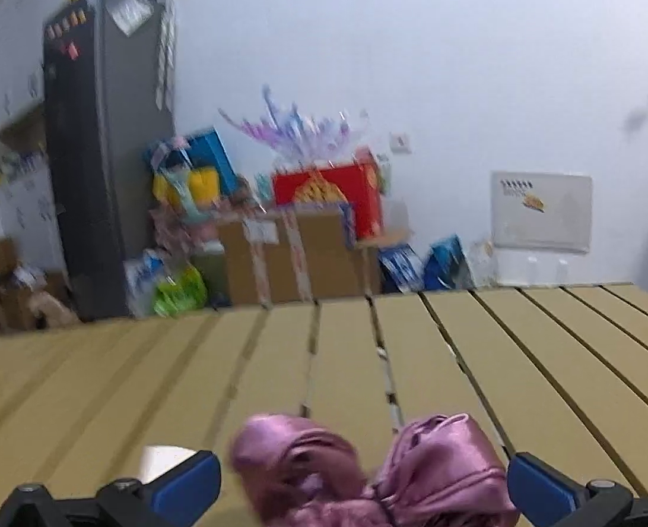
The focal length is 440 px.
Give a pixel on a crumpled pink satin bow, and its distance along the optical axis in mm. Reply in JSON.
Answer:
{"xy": [377, 493], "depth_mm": 152}

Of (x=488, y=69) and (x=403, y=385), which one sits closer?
(x=403, y=385)

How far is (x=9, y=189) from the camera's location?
106.17 inches

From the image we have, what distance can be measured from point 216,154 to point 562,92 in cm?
154.8

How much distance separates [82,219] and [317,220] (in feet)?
4.473

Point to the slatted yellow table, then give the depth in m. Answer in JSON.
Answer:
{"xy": [571, 374], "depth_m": 0.286}

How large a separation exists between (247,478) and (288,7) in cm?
224.9

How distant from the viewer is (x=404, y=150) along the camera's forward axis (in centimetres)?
188.6

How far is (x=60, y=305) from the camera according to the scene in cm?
220.4

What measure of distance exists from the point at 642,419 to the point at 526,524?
0.425 ft

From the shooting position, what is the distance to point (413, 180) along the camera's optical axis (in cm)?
190.1

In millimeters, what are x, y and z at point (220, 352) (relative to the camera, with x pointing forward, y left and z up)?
(397, 97, -79)

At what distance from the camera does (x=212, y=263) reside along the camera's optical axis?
202.6 centimetres

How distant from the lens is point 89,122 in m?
1.872

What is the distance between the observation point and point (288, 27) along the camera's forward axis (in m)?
1.951

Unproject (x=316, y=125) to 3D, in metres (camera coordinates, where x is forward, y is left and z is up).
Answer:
(1.986, 0.044, 0.645)

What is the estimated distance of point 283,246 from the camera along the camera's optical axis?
1.515m

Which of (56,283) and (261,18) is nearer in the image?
(261,18)

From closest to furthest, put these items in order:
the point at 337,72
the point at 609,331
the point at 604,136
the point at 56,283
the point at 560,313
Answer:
1. the point at 609,331
2. the point at 560,313
3. the point at 604,136
4. the point at 337,72
5. the point at 56,283

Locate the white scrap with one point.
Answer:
[165,460]
